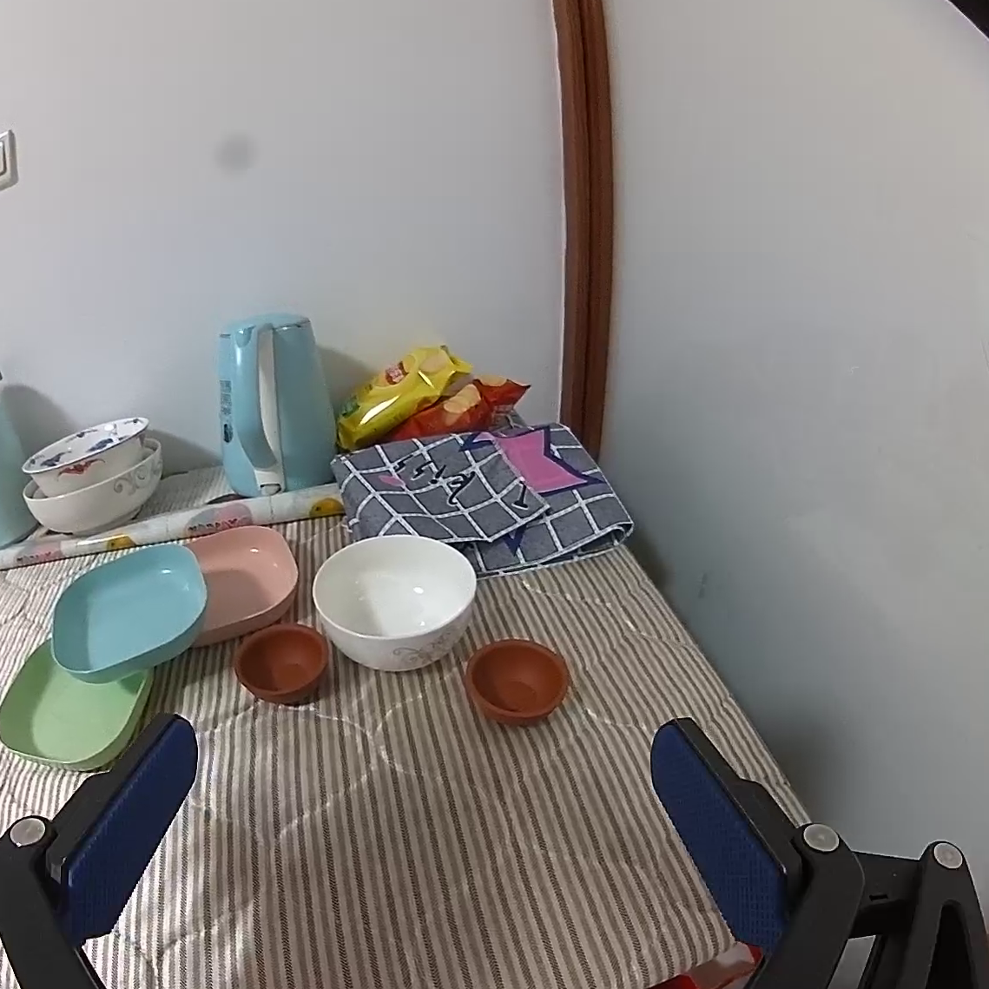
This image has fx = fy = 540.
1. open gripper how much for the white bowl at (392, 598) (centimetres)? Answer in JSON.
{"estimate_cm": 11.8}
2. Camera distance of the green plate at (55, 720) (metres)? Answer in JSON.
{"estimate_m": 0.356}
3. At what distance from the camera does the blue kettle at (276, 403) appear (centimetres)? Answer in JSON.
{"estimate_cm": 55.0}
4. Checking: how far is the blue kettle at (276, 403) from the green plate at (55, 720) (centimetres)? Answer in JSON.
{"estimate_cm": 39.1}
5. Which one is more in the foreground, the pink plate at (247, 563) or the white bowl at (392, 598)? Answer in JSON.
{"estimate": "white bowl"}
